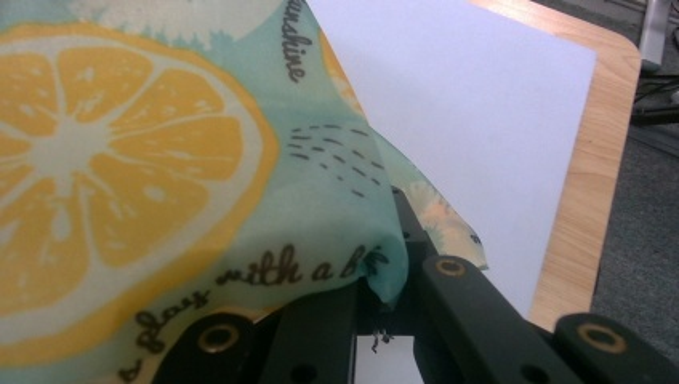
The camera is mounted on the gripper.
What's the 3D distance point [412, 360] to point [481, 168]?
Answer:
roughly 11.6 cm
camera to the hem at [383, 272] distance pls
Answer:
roughly 7.5 cm
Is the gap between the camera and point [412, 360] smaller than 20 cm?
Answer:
yes
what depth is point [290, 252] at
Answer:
roughly 6.4 cm
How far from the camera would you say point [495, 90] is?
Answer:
roughly 23.6 cm
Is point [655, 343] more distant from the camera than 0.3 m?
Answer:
yes
